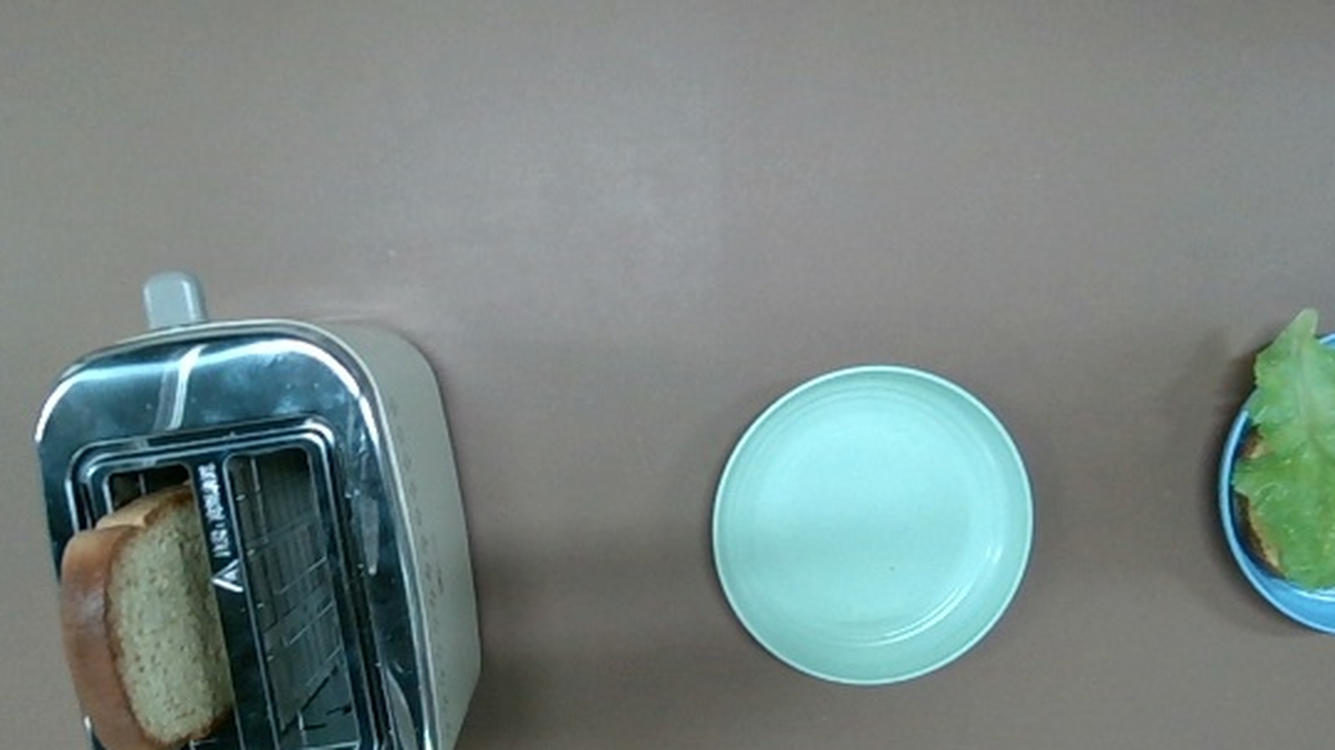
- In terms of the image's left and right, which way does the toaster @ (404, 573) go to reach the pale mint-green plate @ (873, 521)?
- right
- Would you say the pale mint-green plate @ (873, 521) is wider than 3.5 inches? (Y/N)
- Y
